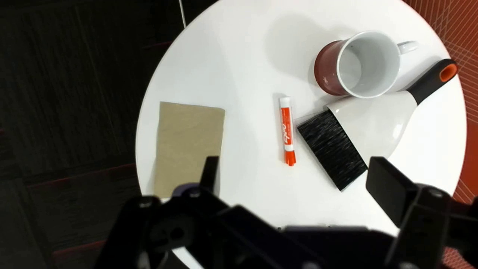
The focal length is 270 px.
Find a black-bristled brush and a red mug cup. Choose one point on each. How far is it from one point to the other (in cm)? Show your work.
Black-bristled brush: at (349, 135), depth ≈ 46.2 cm
Red mug cup: at (357, 62), depth ≈ 46.1 cm
Offset in the image plane ≈ 12.3 cm
Depth offset = 46.2 − 46.1 = 0.1 cm
Straight-line distance = √(offset in the image plane² + depth offset²) = √(12.3² + 0.1²) = 12.3 cm
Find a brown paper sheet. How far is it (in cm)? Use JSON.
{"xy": [191, 123], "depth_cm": 45.7}
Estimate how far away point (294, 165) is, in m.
0.491
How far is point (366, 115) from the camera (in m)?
0.458
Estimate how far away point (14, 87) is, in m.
1.062
